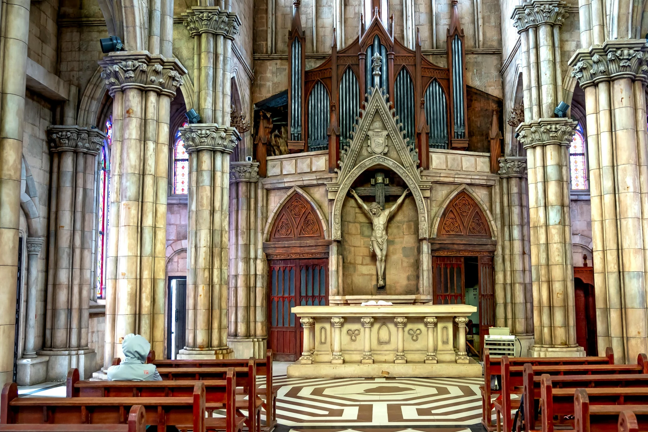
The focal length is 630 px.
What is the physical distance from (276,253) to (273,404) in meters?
10.9

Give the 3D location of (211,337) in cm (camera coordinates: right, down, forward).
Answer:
(-267, 290, 1513)

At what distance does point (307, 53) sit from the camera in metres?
22.8

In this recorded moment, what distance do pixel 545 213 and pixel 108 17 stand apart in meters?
10.2

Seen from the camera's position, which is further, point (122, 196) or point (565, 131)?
point (565, 131)

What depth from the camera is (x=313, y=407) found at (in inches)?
412

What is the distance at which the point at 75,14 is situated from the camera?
642 inches

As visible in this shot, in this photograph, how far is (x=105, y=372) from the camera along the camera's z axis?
35.9 feet

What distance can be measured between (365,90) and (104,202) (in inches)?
345

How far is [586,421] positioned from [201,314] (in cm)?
1184

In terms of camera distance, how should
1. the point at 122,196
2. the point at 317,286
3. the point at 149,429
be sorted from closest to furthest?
the point at 149,429 < the point at 122,196 < the point at 317,286

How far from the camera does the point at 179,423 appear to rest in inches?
212

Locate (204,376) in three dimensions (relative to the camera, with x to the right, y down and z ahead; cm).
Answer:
(-153, 206, 815)

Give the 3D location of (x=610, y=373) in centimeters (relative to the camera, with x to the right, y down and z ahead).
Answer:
(356, 196, 759)

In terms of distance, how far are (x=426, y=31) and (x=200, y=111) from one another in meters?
10.6

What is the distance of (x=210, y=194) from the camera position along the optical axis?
15.7 m

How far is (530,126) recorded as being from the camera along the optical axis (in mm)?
14735

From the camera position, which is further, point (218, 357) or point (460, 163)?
point (460, 163)

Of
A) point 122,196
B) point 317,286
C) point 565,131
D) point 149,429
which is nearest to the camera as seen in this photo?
point 149,429

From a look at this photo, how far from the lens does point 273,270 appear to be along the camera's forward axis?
1999 cm

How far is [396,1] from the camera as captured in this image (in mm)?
23113

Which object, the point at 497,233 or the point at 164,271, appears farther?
the point at 497,233

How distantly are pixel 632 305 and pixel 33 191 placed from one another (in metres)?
13.1
